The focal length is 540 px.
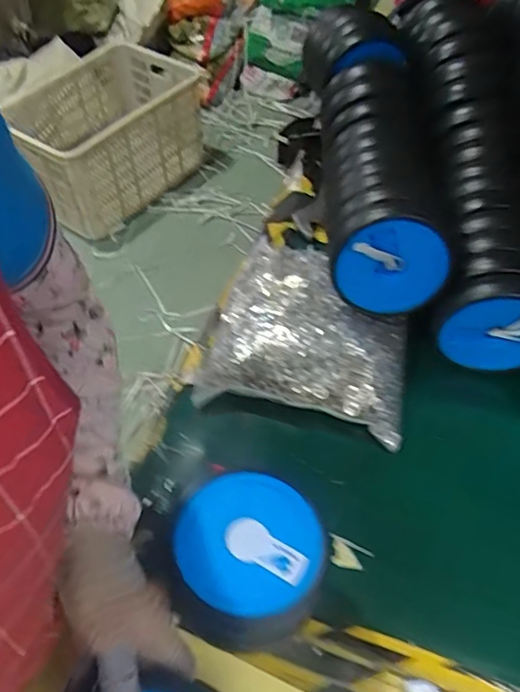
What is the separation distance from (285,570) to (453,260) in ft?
1.287

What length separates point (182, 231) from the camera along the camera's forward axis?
1907 mm

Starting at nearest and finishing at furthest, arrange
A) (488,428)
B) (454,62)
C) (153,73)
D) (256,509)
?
(256,509) < (488,428) < (454,62) < (153,73)

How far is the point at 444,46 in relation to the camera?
32.28 inches

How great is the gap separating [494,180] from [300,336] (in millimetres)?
312

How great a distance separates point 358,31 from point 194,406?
0.573 metres

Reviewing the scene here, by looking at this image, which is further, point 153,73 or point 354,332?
point 153,73

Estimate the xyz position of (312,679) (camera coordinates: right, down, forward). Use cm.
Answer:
(4.7, 29.7, 46.5)

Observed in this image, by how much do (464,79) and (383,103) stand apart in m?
0.111

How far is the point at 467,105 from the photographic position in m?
0.767

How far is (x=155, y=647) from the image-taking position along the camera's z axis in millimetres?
352

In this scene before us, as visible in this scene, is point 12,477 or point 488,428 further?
point 488,428

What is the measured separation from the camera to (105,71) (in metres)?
2.043

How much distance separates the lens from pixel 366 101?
76.3cm

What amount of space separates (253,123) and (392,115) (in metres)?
1.550

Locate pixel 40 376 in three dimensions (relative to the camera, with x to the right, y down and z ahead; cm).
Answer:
(-10.5, 1.5, 25.2)

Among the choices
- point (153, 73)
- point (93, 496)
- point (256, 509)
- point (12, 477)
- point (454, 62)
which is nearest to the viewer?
point (12, 477)

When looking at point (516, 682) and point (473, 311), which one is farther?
point (473, 311)

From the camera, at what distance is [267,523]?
43.4 centimetres

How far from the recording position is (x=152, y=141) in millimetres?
1821

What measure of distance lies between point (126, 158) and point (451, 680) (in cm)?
169.4

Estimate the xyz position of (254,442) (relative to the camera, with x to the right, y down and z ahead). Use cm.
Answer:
(-0.7, 11.1, 61.4)

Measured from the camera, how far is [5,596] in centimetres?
27.3
